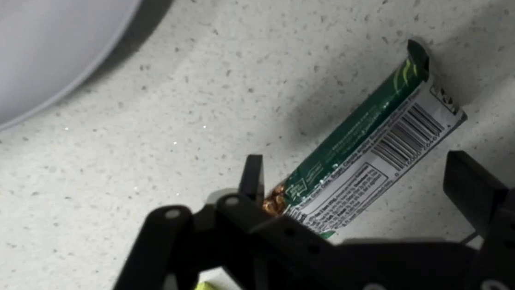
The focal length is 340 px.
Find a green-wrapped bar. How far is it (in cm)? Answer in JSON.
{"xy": [358, 151], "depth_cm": 16.9}
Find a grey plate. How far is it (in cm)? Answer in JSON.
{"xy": [52, 34], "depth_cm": 13.5}
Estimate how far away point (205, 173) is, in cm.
18.8
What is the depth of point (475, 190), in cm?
13.3
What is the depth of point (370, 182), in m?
0.180
